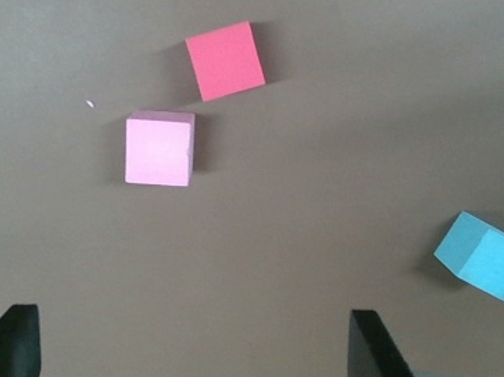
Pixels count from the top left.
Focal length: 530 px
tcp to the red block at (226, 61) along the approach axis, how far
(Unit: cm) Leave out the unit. 33.1
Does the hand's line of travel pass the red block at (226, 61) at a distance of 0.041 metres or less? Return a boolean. false
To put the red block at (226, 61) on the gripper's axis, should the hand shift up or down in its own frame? up
